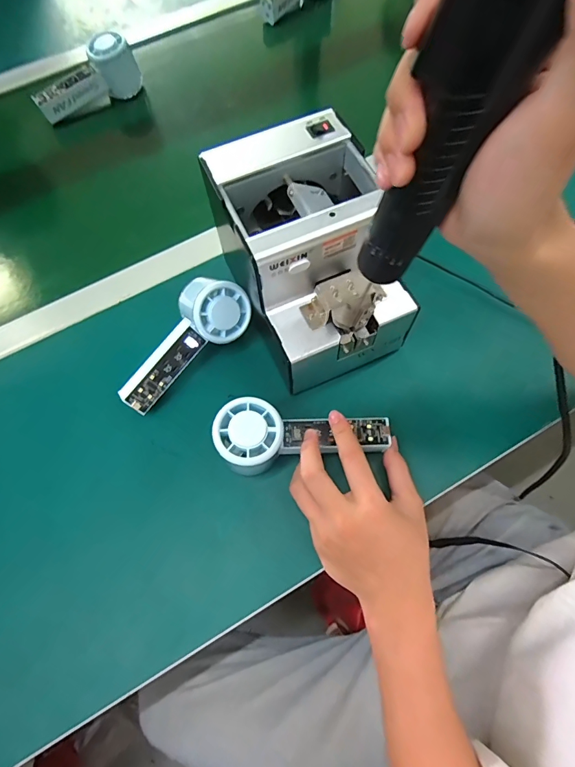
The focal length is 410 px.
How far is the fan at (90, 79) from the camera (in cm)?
57.8
